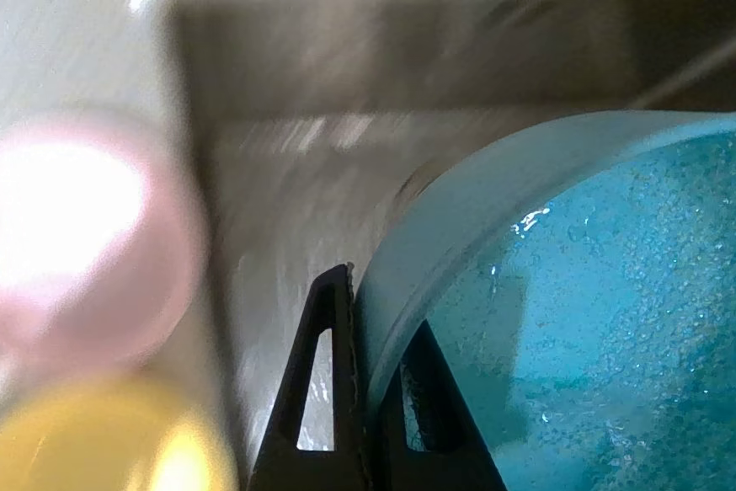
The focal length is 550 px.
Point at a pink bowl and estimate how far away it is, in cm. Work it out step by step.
Position in the image: (73, 234)
Endpoints: (70, 117), (70, 373)
Span in pixels = 373 - 117 = 256 px
Actual span ≈ 15.4 cm
Distance = focal length × actual span / span in pixels = 550 × 15.4 / 256 = 33.1 cm
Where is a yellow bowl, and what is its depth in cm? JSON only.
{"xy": [99, 489], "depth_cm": 30.5}
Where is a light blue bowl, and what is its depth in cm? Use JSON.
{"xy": [608, 259], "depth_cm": 14.8}
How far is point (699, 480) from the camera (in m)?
0.152
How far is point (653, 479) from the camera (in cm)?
15.8
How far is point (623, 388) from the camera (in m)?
0.164
